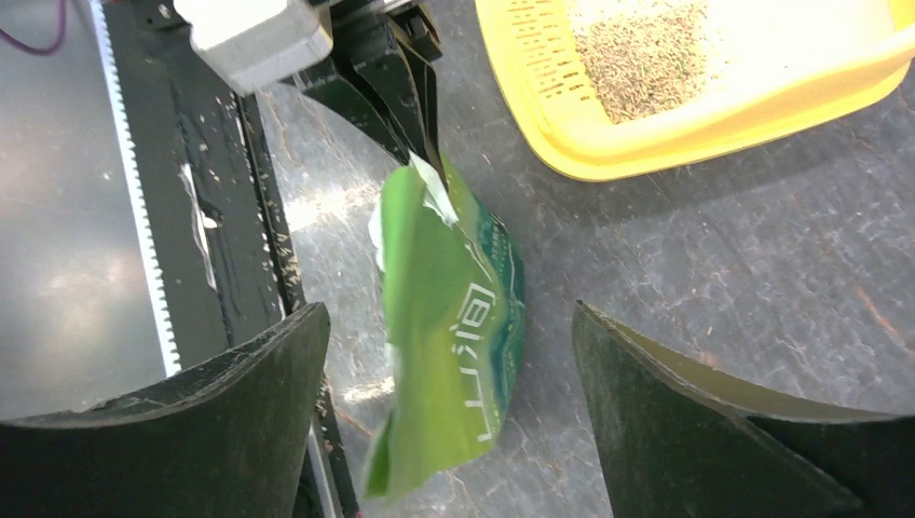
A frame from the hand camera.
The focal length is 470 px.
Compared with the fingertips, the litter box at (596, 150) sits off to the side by 12.0 centimetres to the right.
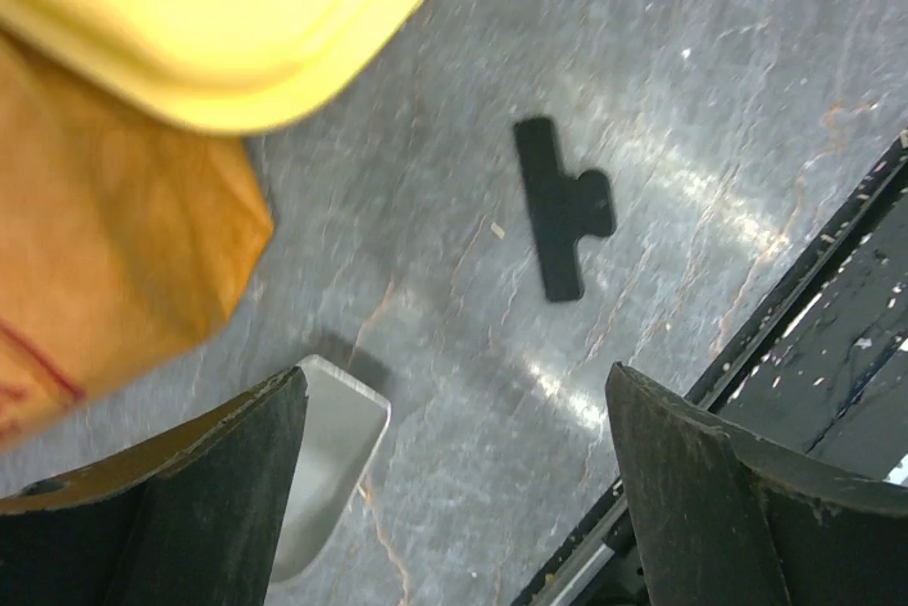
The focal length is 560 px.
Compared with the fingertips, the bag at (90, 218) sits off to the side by 11.8 centimetres to the left.
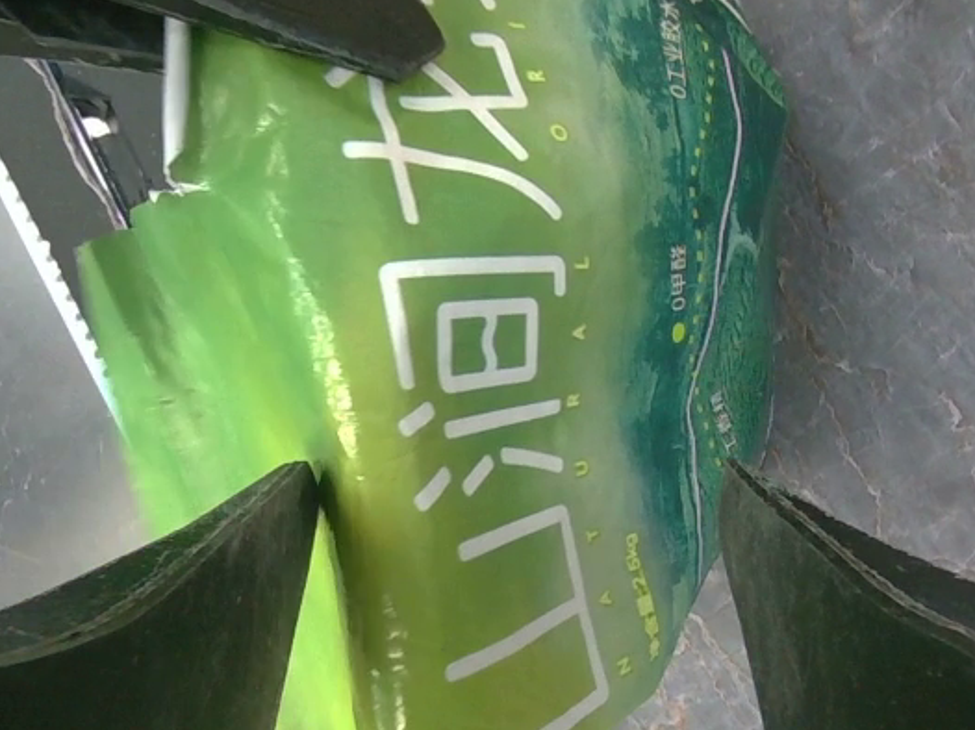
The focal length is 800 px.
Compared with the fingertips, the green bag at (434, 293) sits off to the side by 1.4 centimetres to the left.
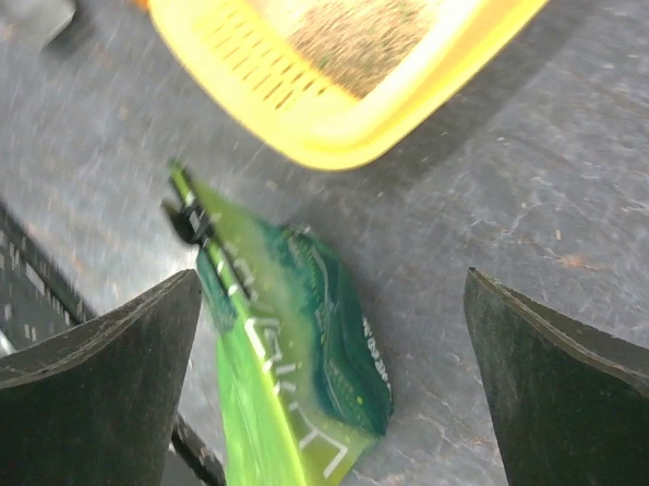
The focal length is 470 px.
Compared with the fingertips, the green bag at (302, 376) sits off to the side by 1.8 centimetres to the left.
